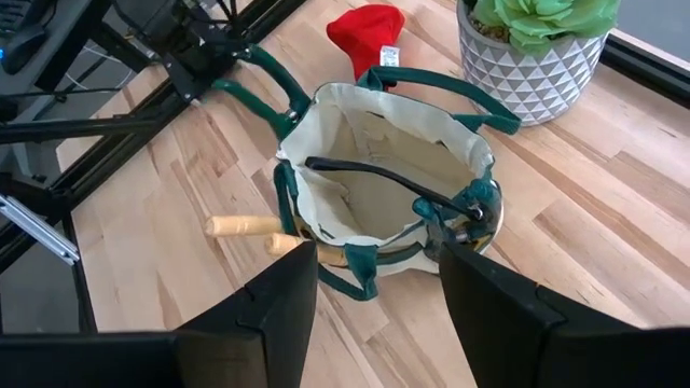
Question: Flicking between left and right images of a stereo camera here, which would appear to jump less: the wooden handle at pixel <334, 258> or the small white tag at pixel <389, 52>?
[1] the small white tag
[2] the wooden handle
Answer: 1

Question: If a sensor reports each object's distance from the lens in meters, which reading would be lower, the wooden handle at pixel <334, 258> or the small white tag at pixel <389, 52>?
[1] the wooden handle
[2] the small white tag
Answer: 1

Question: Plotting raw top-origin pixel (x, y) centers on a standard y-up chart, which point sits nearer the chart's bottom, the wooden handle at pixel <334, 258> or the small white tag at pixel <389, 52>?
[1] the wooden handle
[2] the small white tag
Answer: 2

